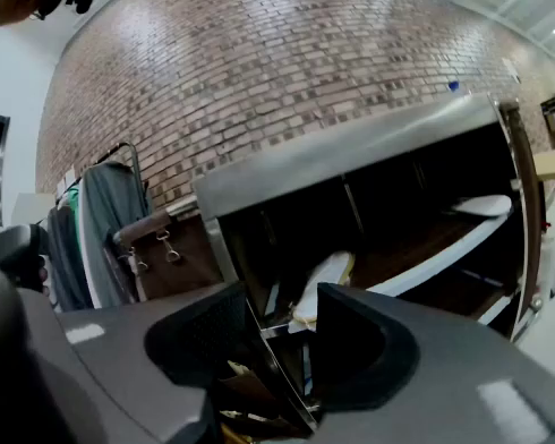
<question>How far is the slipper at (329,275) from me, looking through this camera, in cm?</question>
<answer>Roughly 39.4 cm.</answer>
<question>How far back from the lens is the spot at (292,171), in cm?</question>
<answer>Depth: 25.9 cm.</answer>
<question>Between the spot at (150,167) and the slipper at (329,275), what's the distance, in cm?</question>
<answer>Approximately 103.7 cm.</answer>
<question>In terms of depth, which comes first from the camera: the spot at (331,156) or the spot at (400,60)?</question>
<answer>It looks like the spot at (331,156) is nearer.</answer>
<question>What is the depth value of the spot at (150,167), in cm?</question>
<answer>Looks like 81.7 cm.</answer>
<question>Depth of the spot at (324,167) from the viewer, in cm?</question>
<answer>Maybe 25.4 cm.</answer>
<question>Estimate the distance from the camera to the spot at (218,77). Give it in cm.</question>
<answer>72.1 cm from the camera.</answer>
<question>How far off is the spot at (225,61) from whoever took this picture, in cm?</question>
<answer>About 70.5 cm from the camera.</answer>
